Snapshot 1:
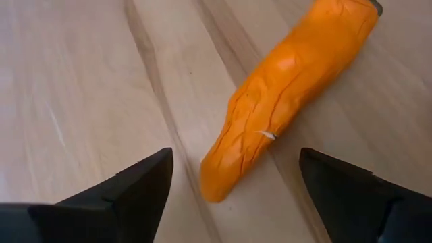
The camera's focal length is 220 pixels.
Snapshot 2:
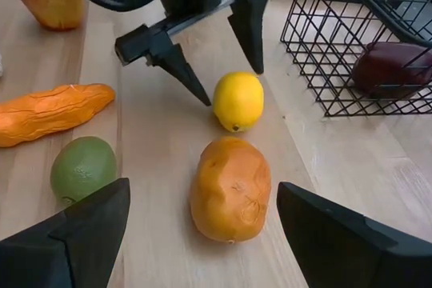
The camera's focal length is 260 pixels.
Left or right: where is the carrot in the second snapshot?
Left
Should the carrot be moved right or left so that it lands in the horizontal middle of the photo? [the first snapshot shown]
Left
